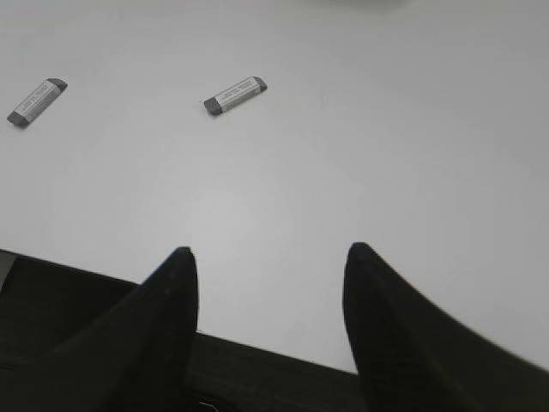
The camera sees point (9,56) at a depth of 45 centimetres.
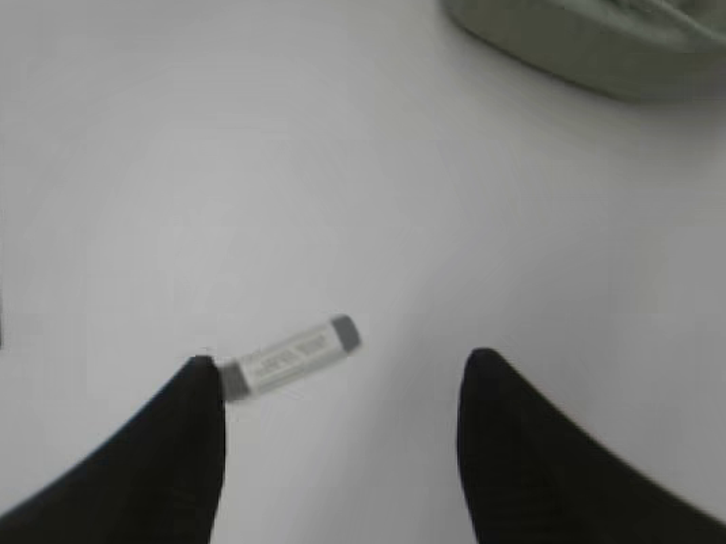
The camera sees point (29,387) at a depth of 28 centimetres.
